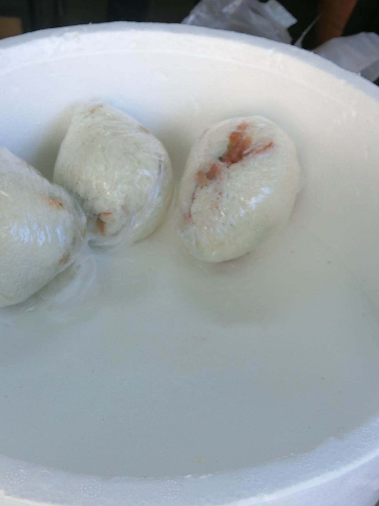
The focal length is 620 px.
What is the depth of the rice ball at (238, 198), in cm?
46.2
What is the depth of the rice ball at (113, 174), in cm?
47.1
